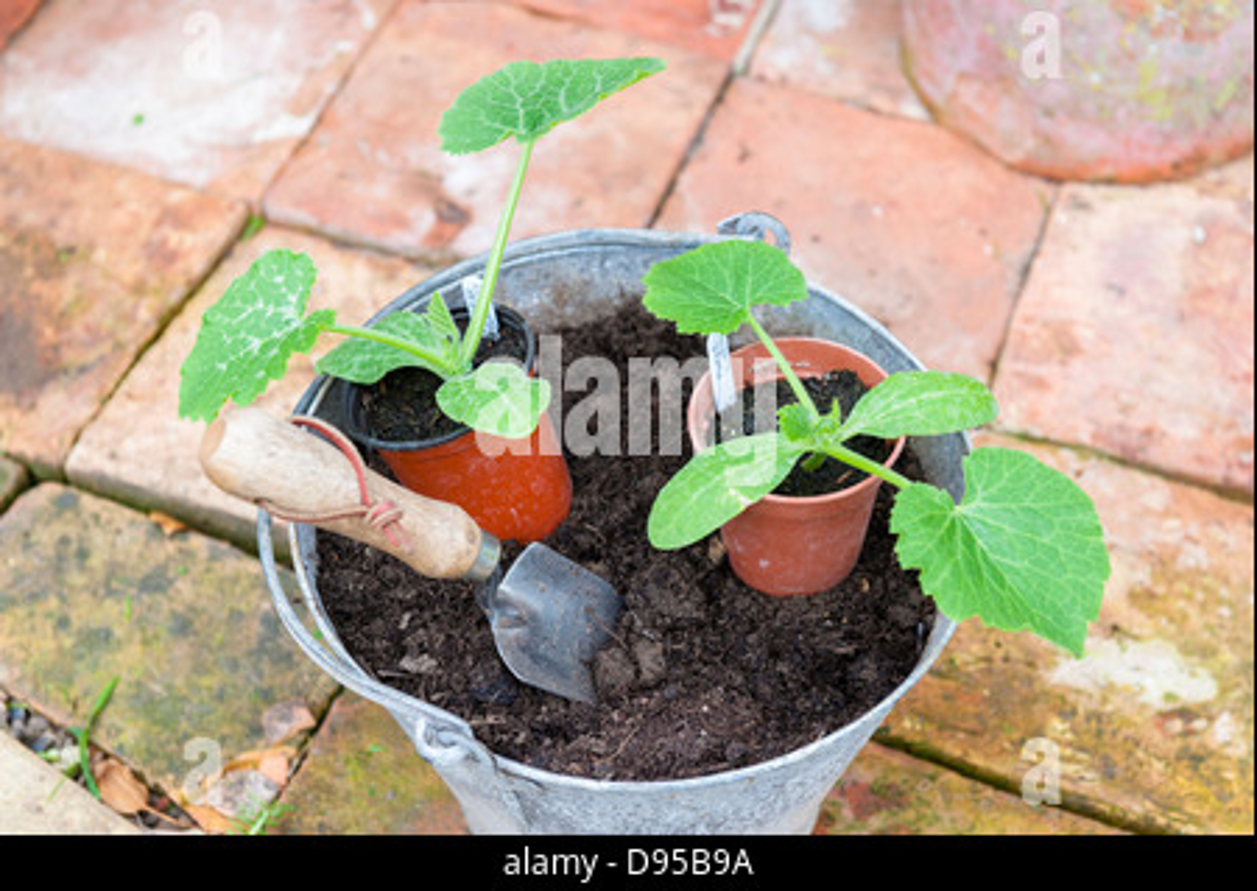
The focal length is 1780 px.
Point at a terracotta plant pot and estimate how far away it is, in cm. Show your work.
Location: (783, 520)
Edges: (786, 339), (800, 593)
Apparent span = √((800 - 786)² + (593 - 339)²) = 254 px
Real span ≈ 11.1 cm
Distance = focal length × real span / apparent span = 1780 × 11.1 / 254 = 77.8 cm
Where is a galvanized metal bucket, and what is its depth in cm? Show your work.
Location: (560, 797)
Edges: (593, 830), (632, 233)
Apparent span = √((632 - 593)² + (830 - 233)²) = 598 px
Real span ≈ 25.6 cm
Distance = focal length × real span / apparent span = 1780 × 25.6 / 598 = 76.2 cm
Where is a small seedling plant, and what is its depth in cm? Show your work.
Location: (431, 333)
Edges: (185, 417), (655, 60)
Apparent span = √((655 - 185)² + (417 - 60)²) = 590 px
Real span ≈ 23.9 cm
Distance = focal length × real span / apparent span = 1780 × 23.9 / 590 = 72.1 cm
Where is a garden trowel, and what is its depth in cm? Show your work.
Location: (420, 537)
Edges: (213, 425), (599, 649)
Apparent span = √((599 - 213)² + (649 - 425)²) = 446 px
Real span ≈ 17.9 cm
Distance = focal length × real span / apparent span = 1780 × 17.9 / 446 = 71.4 cm
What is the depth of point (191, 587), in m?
0.96
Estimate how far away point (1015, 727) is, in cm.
91.6
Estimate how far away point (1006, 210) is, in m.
1.09
